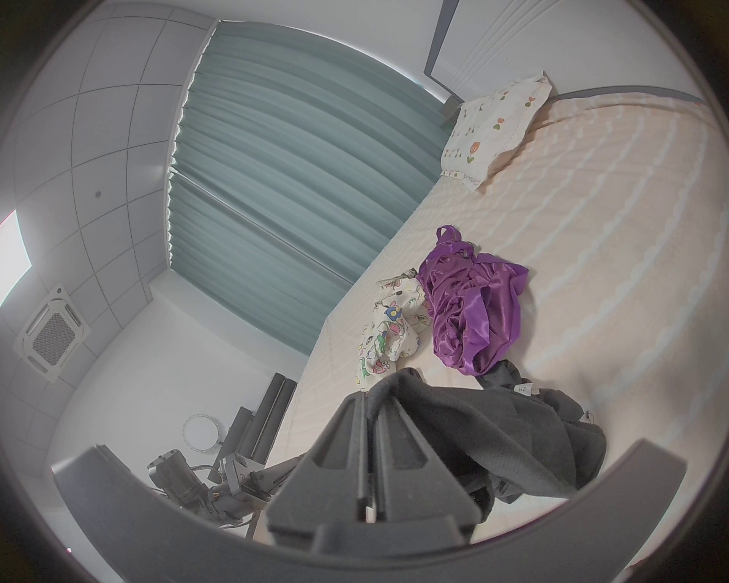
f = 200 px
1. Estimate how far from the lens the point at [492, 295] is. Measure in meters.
0.256 m.
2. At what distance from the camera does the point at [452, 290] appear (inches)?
12.2 in.
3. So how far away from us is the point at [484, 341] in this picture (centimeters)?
22.6 cm.
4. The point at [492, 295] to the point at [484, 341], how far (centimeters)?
7.3 cm.
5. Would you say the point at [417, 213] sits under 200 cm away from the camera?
Yes.
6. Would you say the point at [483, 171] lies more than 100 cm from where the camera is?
No.
